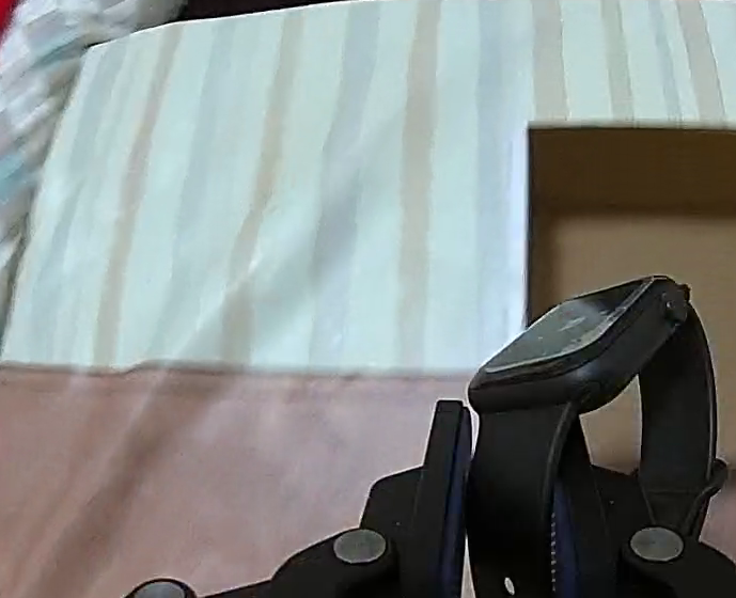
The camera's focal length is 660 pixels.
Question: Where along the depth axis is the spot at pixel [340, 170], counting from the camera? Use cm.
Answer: ~31.5 centimetres.

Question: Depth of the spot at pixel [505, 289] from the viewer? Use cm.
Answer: ~28.1 centimetres.

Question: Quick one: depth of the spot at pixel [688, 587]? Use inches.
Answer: ~2.7 inches.

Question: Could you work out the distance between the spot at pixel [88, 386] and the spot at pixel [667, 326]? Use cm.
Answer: ~28.4 centimetres.

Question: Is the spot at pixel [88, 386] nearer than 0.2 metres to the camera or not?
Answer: Nope.

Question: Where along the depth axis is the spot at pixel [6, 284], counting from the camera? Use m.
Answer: ~0.340 metres.

